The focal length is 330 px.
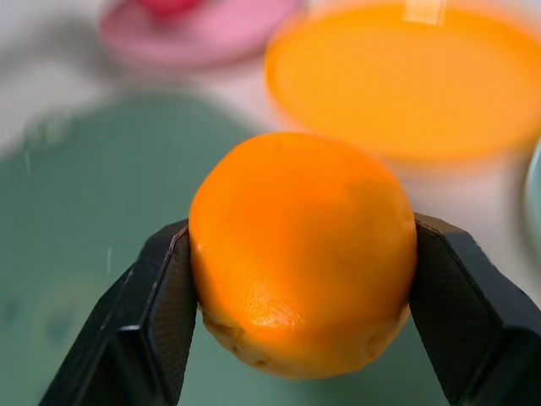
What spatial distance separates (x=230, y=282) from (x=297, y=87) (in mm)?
210

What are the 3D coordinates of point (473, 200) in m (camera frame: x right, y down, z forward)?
(0.114, -0.002, 0.181)

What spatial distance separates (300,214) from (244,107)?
0.621 feet

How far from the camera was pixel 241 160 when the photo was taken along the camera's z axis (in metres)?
0.088

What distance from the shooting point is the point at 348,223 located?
2.96 inches

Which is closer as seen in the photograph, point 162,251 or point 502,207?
point 162,251

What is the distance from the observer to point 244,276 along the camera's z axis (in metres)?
0.072

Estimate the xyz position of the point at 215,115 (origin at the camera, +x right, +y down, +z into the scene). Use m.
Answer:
(-0.038, -0.065, 0.248)

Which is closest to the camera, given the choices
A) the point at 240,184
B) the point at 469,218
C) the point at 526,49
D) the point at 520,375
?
the point at 520,375

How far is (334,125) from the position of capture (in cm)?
22.6

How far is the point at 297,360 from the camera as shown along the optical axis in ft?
0.234

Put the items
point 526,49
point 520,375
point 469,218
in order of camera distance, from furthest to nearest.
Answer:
point 526,49 → point 469,218 → point 520,375

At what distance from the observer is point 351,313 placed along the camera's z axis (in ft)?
0.231

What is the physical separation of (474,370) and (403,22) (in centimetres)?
29.9

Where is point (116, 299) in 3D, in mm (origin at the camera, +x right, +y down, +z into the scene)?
(-28, 18, 63)

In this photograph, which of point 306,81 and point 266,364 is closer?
point 266,364

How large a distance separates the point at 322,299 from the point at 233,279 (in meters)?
0.019

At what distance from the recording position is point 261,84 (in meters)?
0.263

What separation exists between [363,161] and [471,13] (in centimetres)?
26.5

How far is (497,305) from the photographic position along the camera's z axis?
58mm

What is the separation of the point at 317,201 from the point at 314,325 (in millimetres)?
27

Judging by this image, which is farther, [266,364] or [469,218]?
[469,218]

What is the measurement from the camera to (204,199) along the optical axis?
85 mm
